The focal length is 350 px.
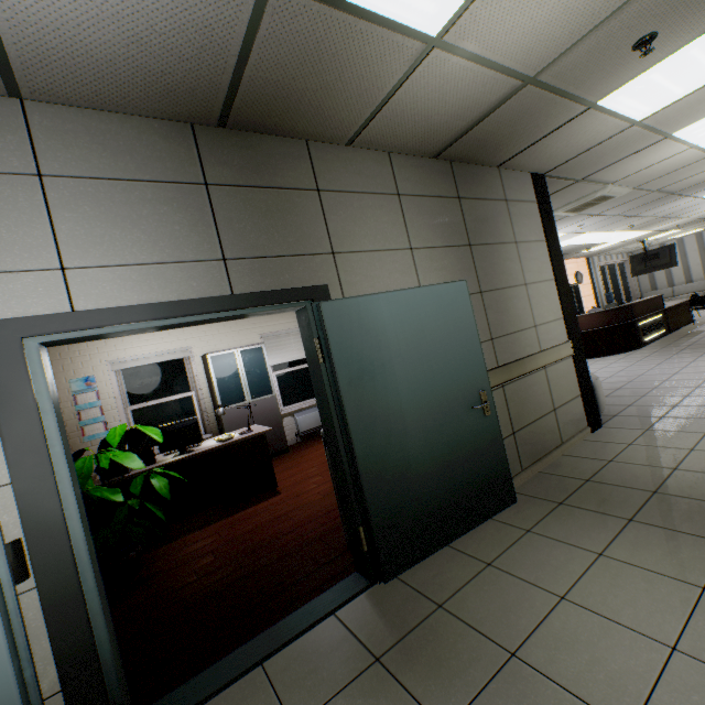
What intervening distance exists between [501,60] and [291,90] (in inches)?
54.4

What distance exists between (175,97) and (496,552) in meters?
3.60

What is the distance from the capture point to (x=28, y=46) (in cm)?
154

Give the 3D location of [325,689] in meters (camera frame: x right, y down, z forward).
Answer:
(-0.14, 1.75, 1.83)

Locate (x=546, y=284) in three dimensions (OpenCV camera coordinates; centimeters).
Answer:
(234, -82, 424)

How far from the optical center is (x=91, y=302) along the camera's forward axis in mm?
1850

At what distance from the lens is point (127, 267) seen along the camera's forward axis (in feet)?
6.40

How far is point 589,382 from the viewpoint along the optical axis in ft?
14.7

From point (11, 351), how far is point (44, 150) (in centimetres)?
105

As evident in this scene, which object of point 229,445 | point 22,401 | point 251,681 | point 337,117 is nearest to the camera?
point 22,401

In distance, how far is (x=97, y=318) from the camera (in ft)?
6.02

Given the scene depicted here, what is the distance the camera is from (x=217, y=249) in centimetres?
222

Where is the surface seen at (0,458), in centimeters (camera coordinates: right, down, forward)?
(-160, 48, 160)

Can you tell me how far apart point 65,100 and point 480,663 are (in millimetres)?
3593

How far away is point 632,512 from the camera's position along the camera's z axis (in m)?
2.66

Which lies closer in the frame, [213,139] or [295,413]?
[213,139]

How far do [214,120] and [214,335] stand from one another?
5199mm

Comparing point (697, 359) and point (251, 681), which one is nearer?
point (251, 681)

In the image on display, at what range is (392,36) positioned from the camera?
192cm

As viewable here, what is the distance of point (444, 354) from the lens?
292 cm

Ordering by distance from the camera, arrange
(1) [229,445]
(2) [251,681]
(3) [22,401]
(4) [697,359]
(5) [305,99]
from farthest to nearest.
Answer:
(4) [697,359] → (1) [229,445] → (5) [305,99] → (2) [251,681] → (3) [22,401]

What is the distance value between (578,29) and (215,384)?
6.24m
